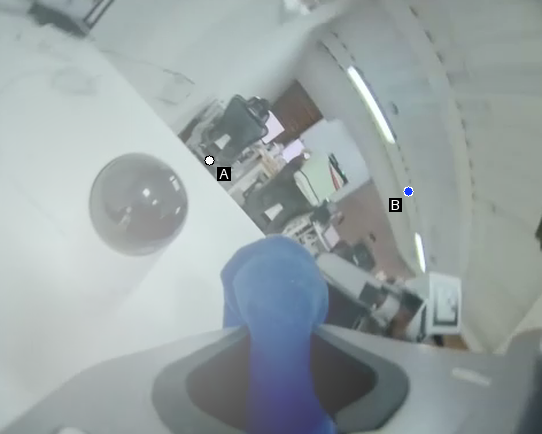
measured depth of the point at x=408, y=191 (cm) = 309
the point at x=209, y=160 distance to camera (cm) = 190
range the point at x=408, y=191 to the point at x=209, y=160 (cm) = 373
